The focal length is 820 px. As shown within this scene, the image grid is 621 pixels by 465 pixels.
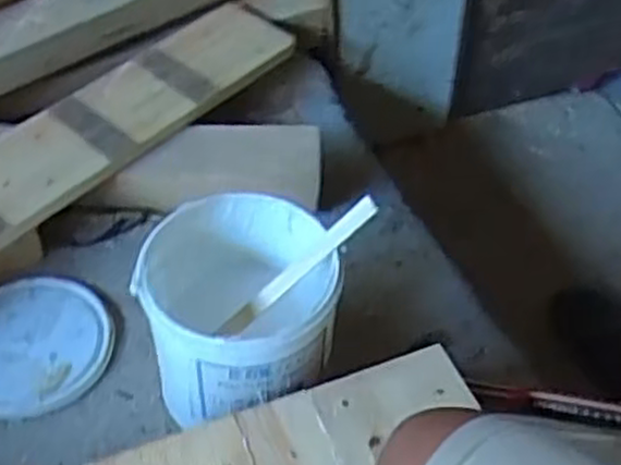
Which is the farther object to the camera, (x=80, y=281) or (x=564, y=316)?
(x=564, y=316)

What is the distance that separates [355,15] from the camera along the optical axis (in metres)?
1.317

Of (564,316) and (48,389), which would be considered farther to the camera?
(564,316)

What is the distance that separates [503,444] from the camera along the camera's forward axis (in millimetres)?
507

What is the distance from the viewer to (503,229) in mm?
1385

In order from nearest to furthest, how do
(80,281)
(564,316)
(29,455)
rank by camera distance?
1. (29,455)
2. (80,281)
3. (564,316)

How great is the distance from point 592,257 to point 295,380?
2.601ft

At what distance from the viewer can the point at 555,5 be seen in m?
1.576

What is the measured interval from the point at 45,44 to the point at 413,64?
0.664 m

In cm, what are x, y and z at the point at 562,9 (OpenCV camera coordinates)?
(47.3, -42.0, 159.3)

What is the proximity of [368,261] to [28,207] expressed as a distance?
41.7cm

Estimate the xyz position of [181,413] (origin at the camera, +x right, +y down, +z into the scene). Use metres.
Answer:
(-0.129, 0.181, 0.803)

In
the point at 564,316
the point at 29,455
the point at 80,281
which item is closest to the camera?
the point at 29,455

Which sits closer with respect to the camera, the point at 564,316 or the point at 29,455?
the point at 29,455

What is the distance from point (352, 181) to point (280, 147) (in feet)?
0.411

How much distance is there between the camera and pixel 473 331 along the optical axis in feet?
3.022

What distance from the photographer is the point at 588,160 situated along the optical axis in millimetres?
1574

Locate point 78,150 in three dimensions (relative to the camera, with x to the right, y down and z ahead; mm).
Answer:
(-287, -101, 1001)

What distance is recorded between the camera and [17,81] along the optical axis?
1079 millimetres

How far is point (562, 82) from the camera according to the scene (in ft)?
5.686

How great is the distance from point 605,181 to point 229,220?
940 millimetres

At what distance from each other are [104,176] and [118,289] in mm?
140

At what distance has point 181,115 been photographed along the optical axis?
108.1 centimetres
